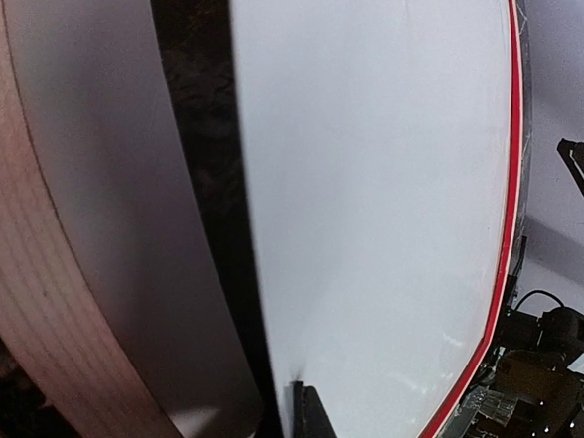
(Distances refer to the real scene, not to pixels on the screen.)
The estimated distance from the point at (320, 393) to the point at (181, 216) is 84 mm.
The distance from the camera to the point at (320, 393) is 111 mm.
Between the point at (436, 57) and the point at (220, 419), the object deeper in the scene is the point at (436, 57).
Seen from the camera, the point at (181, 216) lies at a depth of 65 mm.
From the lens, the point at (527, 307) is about 607 mm away.
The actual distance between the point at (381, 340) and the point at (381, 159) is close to 79 mm.
